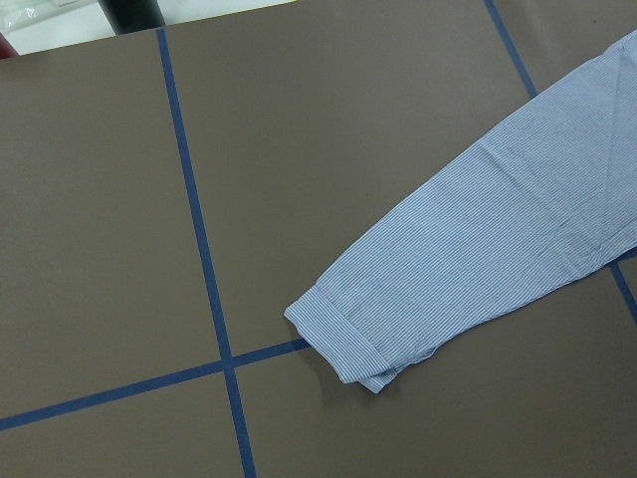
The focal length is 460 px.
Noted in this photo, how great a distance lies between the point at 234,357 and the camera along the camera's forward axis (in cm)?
43.6

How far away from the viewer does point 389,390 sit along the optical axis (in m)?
0.43

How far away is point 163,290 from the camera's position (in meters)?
0.45

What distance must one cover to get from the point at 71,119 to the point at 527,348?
1.746ft

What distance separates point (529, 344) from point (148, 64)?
50.8 centimetres

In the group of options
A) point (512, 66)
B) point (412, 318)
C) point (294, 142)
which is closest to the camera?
point (412, 318)

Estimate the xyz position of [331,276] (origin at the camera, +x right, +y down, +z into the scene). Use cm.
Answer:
(1.3, 3.4, 45.8)

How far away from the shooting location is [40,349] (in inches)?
17.02

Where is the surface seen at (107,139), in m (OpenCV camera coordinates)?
(-0.228, -0.110, 0.501)

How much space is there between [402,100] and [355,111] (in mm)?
56

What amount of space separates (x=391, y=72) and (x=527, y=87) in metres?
0.16

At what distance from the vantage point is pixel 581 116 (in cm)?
52.6

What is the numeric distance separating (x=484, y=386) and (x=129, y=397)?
32.7 centimetres

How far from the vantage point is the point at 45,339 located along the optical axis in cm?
43.5

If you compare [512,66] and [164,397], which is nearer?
[164,397]

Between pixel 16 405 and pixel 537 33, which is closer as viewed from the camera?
pixel 16 405

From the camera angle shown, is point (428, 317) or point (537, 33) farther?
point (537, 33)

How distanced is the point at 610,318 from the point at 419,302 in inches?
7.53

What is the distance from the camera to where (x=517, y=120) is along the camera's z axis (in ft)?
1.71

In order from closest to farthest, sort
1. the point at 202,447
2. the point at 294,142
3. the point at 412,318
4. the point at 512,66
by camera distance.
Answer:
the point at 202,447
the point at 412,318
the point at 294,142
the point at 512,66

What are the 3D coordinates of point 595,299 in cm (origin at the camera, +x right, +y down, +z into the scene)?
(27.7, 5.8, 46.3)

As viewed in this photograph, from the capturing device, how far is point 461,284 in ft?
1.51

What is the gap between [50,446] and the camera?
0.41 meters
